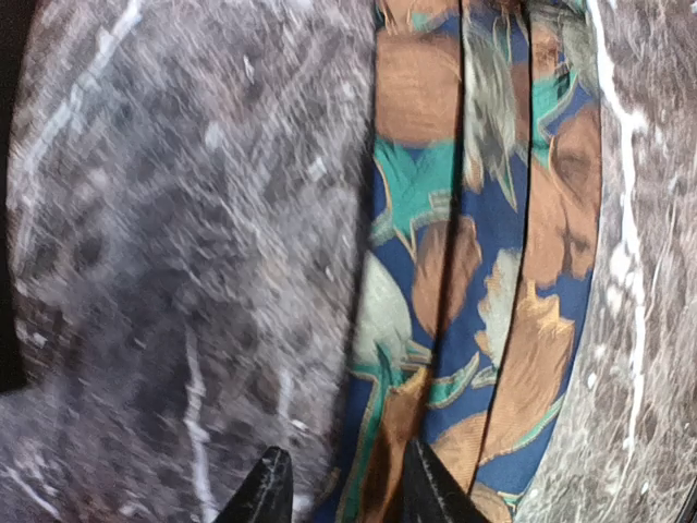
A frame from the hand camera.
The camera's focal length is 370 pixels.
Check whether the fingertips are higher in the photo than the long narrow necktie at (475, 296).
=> Nope.
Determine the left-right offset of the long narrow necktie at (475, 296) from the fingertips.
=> Right by 39 mm.
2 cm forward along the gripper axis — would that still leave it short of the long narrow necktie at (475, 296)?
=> Yep.
